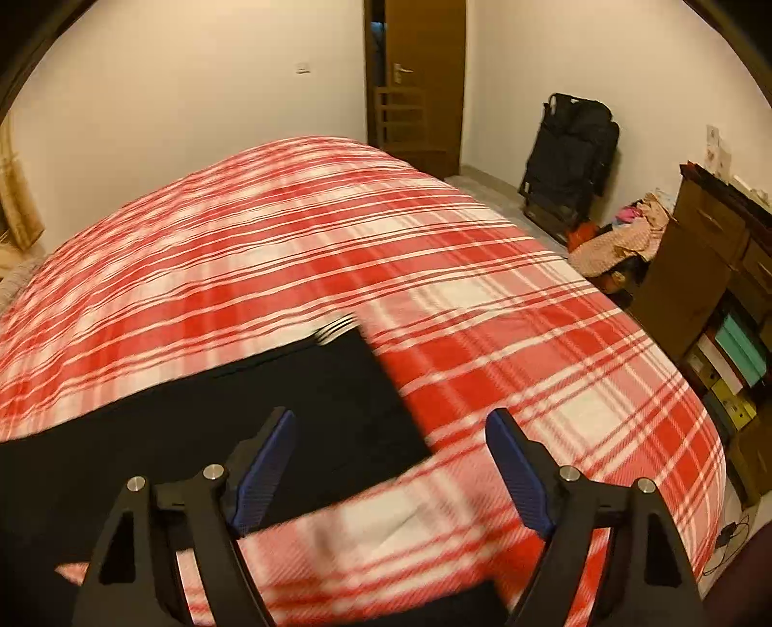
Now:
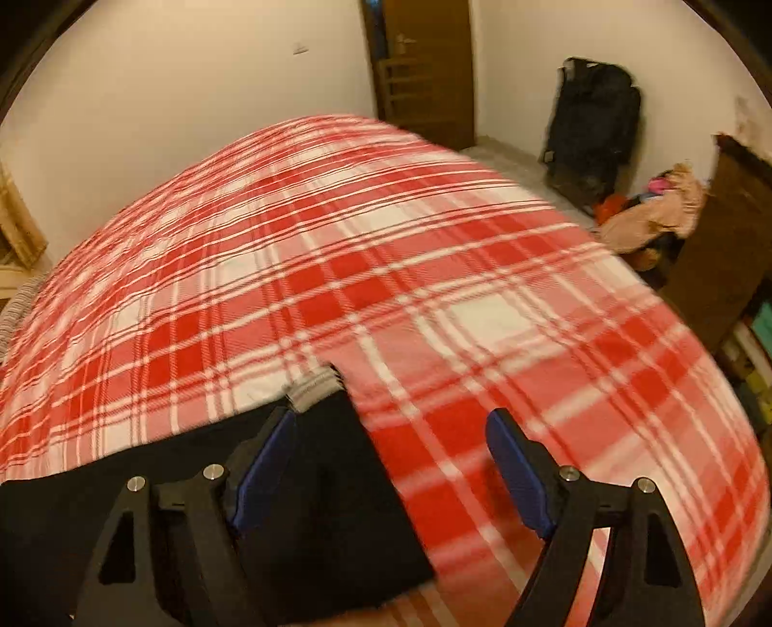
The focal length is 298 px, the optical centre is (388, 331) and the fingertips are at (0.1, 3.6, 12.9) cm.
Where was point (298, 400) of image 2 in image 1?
[325, 336]
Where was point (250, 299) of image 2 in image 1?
[279, 276]
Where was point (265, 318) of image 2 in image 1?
[294, 288]
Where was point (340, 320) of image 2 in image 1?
[354, 290]
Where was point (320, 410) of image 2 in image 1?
[342, 341]
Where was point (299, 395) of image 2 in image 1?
[326, 333]
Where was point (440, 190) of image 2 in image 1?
[428, 208]
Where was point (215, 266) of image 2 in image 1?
[243, 252]
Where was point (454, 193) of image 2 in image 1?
[439, 211]
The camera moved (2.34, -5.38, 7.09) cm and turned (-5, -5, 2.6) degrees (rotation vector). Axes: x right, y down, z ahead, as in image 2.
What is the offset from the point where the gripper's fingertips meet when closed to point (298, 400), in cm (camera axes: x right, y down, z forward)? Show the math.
Same point in image 1: (325, 336)
Lens distortion: small
With the camera's turn undone = (325, 336) rotated by (5, 5, -2.6) degrees = (351, 312)
Shift in y = 312 - 400 = -88 px
Pixels from centre = 312 - 331 = -19 px
Depth = (focal length * move down - pixels from centre * move ahead) / shift = (298 * (-5.38) - (-19) * 7.09) / (-88) = (-1603.24 - (-134.71)) / (-88) = -1468.53 / (-88) = 16.7 cm
Right of the camera ~ -5.3 cm
Down from the camera ~ 4.1 cm
From the fingertips = (right, down, depth) - fingertips = (-5.3, 4.1, 16.7) - (0.1, 3.6, 12.9) = (-5.4, 0.5, 3.8) cm
Between the fingers? no
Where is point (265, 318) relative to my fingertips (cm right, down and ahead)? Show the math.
Same point in image 1: (294, 288)
Lens distortion: small
With the camera's turn undone = (294, 288) rotated by (5, 5, -2.6) degrees = (318, 266)
Shift in x = 318 - 265 = 53 px
Pixels from centre = 318 - 388 = -70 px
Depth = (focal length * move right - pixels from centre * move ahead) / shift = (298 * 2.34 - (-70) * 7.09) / 53 = (697.32 - (-496.3)) / 53 = 1193.62 / 53 = 22.5 cm
Right of the camera ~ -9.9 cm
Down from the camera ~ -1.0 cm
From the fingertips = (right, down, depth) - fingertips = (-9.9, -1.0, 22.5) - (0.1, 3.6, 12.9) = (-10.0, -4.6, 9.6) cm
Between the fingers? no
